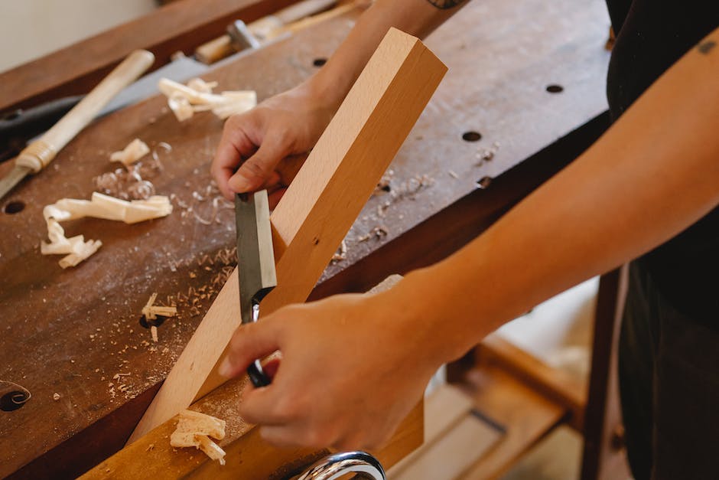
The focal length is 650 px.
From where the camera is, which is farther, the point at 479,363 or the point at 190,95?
the point at 479,363

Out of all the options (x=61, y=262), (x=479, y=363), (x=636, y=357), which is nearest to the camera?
(x=61, y=262)

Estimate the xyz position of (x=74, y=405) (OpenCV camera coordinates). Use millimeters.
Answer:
(-286, 166, 657)

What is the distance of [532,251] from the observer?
45cm

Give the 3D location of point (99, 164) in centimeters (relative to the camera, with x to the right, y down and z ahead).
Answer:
(-40, -12, 101)

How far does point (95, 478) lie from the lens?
0.56m

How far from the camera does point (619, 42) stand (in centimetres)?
75

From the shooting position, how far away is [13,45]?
2551 millimetres

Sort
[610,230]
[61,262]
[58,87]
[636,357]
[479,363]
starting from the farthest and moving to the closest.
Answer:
[479,363], [58,87], [636,357], [61,262], [610,230]

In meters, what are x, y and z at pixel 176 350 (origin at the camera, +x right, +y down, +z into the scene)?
(-0.20, 0.12, 0.71)

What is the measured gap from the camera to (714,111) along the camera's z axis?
0.43 meters

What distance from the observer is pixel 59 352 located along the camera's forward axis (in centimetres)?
72

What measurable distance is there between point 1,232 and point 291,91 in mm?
444

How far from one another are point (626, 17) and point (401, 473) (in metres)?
1.14

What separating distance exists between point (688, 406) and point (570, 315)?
139cm

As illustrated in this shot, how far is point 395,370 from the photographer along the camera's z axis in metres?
0.46

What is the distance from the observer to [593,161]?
0.46m

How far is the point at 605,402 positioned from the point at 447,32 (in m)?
0.91

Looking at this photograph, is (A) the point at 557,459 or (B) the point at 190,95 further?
(A) the point at 557,459

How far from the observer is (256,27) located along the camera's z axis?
1460 millimetres

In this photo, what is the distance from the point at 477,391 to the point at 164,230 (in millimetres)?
1143

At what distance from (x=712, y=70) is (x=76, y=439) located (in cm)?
63

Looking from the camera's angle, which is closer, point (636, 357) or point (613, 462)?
point (636, 357)
